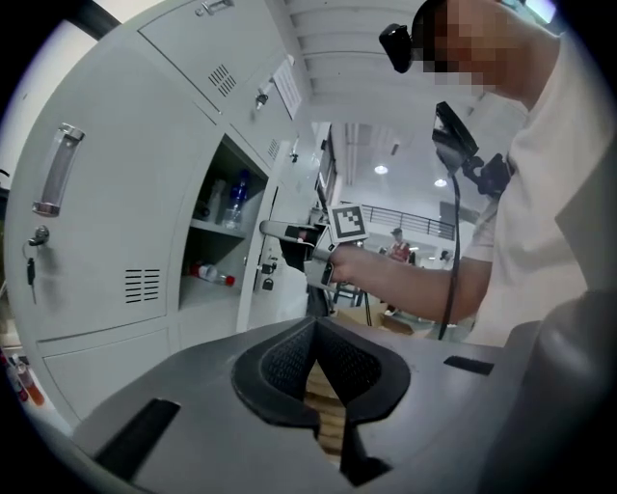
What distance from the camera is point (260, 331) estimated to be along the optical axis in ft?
0.267

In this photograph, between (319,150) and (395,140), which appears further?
(395,140)

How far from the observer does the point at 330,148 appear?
14.413ft

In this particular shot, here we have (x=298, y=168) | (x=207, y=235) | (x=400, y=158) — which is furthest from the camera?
(x=400, y=158)

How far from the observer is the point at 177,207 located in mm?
216

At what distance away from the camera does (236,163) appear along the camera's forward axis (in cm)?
41.6

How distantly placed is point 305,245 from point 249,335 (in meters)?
0.224

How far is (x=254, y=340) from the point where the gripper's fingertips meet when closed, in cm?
5.7

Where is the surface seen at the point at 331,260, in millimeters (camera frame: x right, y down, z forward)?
(34, 25, 258)

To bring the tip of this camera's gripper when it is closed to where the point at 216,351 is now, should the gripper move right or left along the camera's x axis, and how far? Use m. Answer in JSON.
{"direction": "left", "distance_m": 0.056}

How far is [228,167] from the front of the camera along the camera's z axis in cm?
44.3

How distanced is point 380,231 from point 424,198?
258.6 cm

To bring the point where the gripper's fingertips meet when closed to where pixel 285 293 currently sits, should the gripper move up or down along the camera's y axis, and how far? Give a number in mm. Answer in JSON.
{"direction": "down", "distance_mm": 241}

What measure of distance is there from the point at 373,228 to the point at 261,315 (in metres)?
6.435

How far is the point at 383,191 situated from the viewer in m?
5.987

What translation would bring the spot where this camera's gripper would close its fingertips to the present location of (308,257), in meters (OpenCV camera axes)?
(-0.014, -0.031, 0.188)

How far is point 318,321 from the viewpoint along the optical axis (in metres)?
0.099

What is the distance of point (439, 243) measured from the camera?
5.129m

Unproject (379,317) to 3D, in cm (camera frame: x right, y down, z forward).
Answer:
(73.6, 78.8, 142.5)

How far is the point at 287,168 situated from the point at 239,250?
1.324 feet

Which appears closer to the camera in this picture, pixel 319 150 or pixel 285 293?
pixel 285 293

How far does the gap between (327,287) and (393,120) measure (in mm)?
1778

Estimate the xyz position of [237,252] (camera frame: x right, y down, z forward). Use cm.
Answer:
(-28.9, 2.4, 53.0)

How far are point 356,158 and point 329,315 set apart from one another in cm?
574.8

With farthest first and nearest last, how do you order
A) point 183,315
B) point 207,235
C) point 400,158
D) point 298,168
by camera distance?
point 400,158 → point 298,168 → point 207,235 → point 183,315

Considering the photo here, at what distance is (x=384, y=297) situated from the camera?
0.262 meters

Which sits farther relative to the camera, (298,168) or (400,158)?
(400,158)
